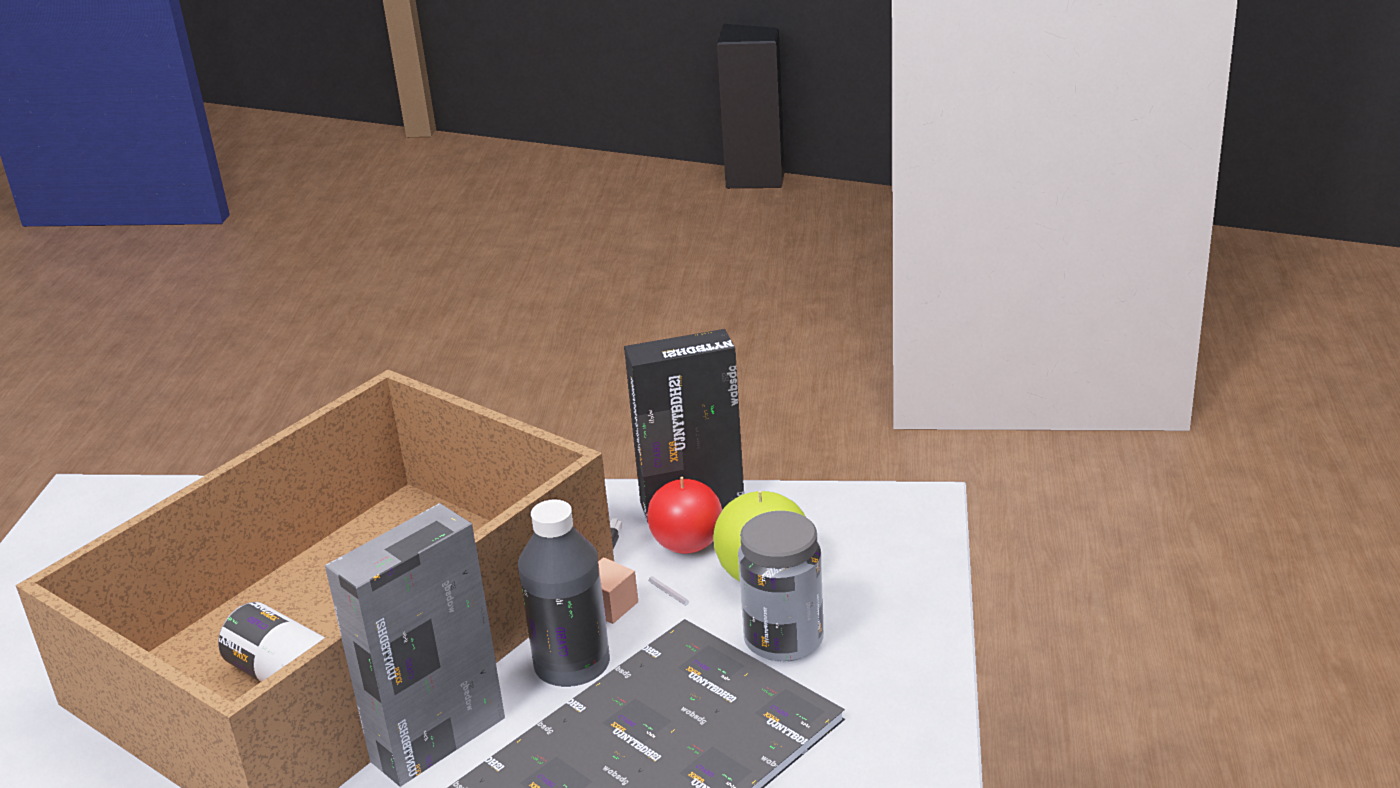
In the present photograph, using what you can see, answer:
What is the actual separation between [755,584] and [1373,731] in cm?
139.1

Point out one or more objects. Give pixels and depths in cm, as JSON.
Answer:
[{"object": "jar", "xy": [781, 586], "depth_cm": 120.8}]

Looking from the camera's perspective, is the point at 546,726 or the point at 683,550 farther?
the point at 683,550

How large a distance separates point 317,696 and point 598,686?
0.717 feet

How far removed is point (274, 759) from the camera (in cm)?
110.5

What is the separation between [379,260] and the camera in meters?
3.750

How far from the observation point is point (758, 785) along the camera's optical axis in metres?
1.134

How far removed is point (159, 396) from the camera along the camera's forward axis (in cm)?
326.2

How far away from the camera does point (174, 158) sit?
3906 mm

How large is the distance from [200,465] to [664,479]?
186.2 centimetres

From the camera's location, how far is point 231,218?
4019mm

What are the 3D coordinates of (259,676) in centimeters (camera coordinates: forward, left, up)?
(123.7, 34.3, -22.0)

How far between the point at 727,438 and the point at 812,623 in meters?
0.222

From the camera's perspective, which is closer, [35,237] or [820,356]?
[820,356]

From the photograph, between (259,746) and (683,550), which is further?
(683,550)

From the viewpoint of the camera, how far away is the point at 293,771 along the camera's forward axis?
1.123 meters

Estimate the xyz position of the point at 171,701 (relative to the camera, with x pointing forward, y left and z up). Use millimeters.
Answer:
(1111, 369, -215)

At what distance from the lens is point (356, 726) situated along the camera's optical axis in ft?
3.815
